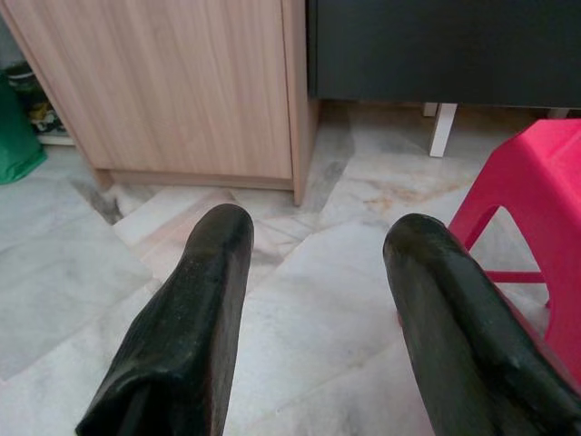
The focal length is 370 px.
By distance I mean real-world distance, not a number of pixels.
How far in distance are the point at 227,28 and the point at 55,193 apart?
72.1cm

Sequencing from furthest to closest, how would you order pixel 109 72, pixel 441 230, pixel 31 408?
1. pixel 109 72
2. pixel 31 408
3. pixel 441 230

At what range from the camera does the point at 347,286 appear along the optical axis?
0.78 metres

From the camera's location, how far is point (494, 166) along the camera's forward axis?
1.373 ft

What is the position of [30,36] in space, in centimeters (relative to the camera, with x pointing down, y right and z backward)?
(-36.9, -53.6, -75.1)

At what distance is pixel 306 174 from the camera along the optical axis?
3.255 ft

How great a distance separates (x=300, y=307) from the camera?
2.458ft

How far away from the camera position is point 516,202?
37.4 cm

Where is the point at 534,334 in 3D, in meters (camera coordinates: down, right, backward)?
(0.020, 0.041, -0.061)

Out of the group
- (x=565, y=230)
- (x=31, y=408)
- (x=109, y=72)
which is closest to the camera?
(x=565, y=230)

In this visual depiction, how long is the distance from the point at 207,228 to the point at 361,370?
642 millimetres

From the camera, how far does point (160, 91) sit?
2.597 ft

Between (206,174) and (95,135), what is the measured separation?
11.20 inches

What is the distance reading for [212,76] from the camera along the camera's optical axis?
2.451ft

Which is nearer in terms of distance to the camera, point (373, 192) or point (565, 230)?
point (565, 230)

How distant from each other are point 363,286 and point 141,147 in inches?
24.68

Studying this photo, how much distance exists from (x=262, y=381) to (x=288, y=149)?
0.49 meters

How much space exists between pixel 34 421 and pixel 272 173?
2.155 feet

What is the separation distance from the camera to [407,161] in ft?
3.54

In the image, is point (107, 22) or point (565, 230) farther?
point (107, 22)

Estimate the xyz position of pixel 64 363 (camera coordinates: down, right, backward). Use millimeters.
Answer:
(277, -429, -691)

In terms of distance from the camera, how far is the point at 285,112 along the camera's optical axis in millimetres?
778

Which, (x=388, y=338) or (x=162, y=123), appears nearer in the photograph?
(x=388, y=338)
